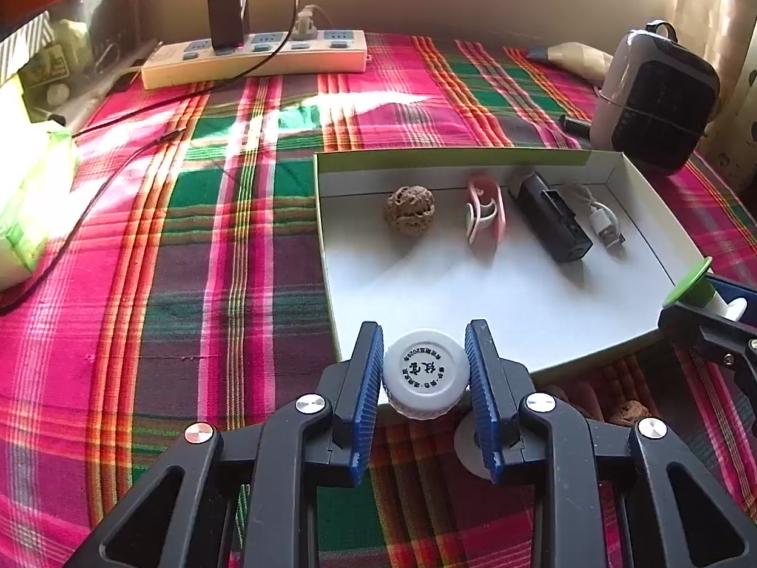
For the pink clip and the white round cap near 427,368 to be equally far from the camera by moving only the white round cap near 427,368, should the white round cap near 427,368 go toward the camera or away from the camera?
Away from the camera.
If the two were slid sideways, each keeping its distance from the camera, until they overlapped in the picture, which of the walnut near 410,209 or the white round cap near 427,368 would be on top?
The white round cap.
